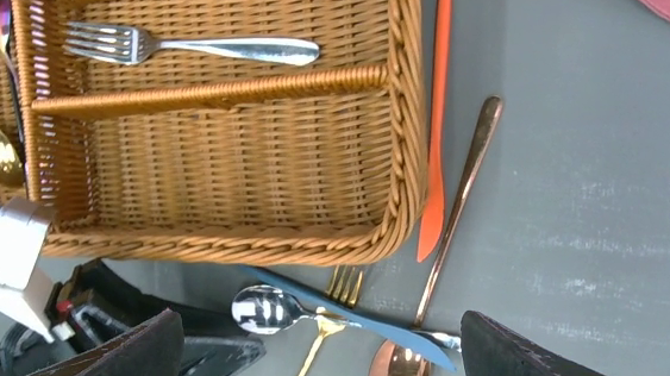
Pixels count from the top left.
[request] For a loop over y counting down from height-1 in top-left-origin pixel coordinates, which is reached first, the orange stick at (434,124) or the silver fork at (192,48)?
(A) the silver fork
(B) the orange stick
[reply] B
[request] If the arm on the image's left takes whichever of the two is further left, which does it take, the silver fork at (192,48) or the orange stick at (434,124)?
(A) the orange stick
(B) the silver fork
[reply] B
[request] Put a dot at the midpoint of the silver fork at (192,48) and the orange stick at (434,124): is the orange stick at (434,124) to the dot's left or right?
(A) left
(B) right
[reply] B
